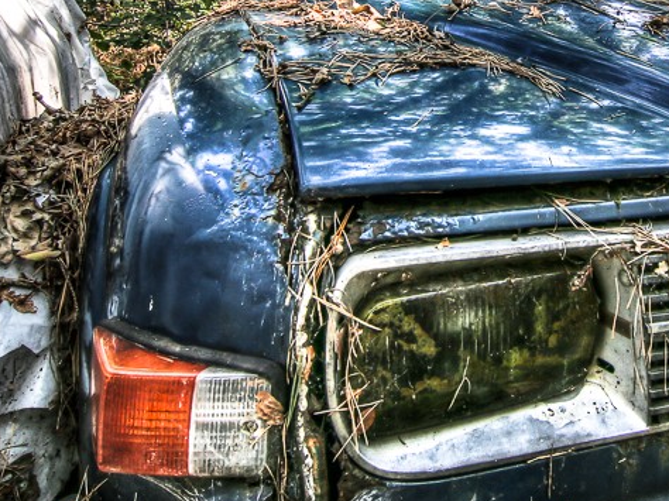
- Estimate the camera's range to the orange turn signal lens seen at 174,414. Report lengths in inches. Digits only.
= 29.7
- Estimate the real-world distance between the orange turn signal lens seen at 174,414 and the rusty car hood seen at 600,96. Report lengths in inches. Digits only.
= 24.6
